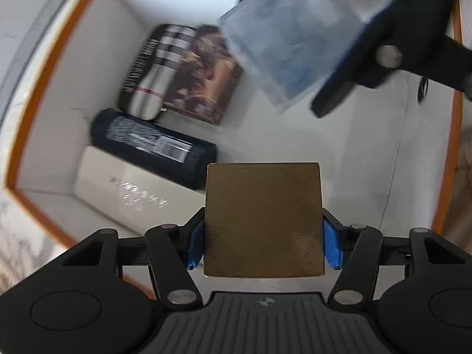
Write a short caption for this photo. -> Gripper holding a brown item over a bin
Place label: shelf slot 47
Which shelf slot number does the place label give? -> Slot 47
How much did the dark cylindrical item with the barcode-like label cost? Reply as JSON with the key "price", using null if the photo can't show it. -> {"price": null}
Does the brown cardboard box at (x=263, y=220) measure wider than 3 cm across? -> yes
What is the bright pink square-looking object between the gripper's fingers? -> The square-looking object between the fingers is brown, not bright pink.
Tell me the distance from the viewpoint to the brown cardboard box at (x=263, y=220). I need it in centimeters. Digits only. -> 12.6
